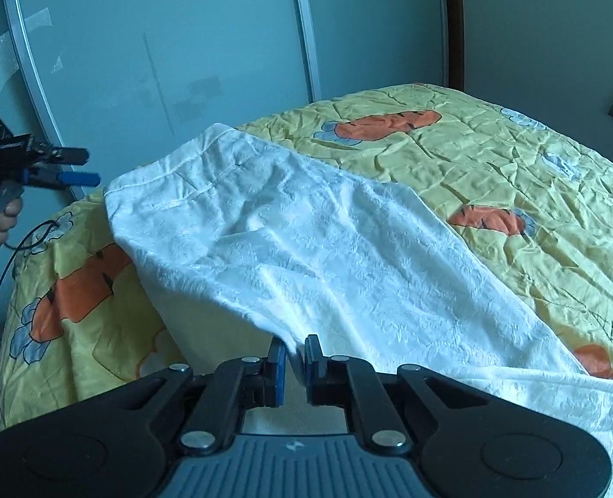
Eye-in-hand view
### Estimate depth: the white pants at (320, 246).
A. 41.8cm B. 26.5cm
B

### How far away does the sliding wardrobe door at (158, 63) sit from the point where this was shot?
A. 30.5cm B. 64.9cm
B

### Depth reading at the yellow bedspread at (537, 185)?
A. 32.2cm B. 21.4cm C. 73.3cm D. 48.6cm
A

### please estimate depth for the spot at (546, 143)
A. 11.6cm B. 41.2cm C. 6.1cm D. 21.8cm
B

